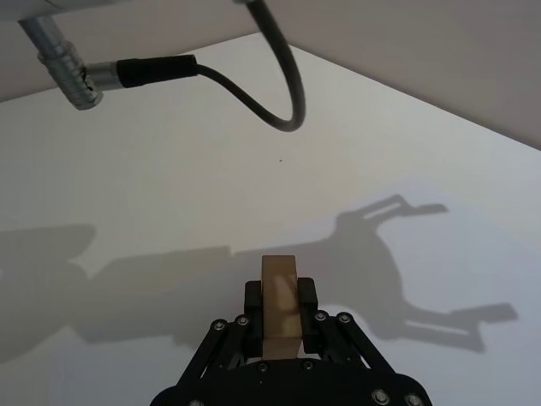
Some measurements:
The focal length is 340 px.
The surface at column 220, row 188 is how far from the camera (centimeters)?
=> 30.1 cm
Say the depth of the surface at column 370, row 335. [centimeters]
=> 19.7 cm
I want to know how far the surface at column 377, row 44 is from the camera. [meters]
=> 0.414 m
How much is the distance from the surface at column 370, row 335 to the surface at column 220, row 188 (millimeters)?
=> 172 mm
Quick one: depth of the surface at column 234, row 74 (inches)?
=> 19.0 in
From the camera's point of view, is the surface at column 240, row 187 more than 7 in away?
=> Yep
